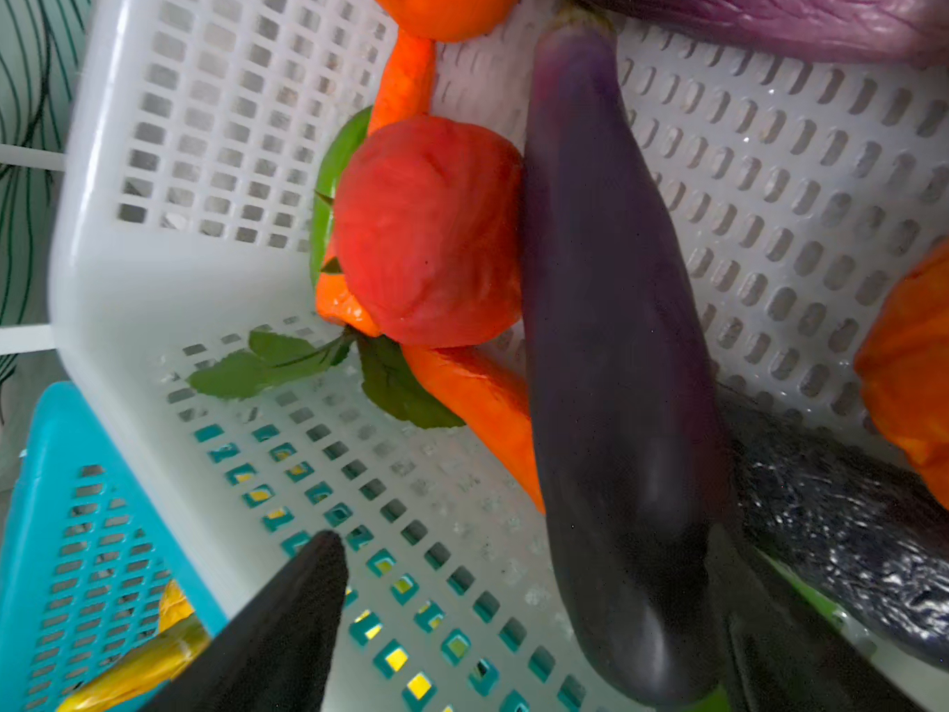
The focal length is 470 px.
Query: Is the robot's tool lined up with the dark purple eggplant at (616, 383), allowing 1.8 centimeters of error? Write 1 for yes and 0 for no.
Result: 0
Query: L/R offset to the white basket at (197, 93) from the tips in centimetres? A rough figure will do.
Result: Left by 12 centimeters.
Query: The red fruit at (427, 230) on the left side of the tool? Write 1 for yes and 0 for no.
Result: 1
Query: Distance the end effector must still advance to draw even with the dark purple eggplant at (616, 383) in centimetres? A rough figure will do.
Result: 2 centimeters.
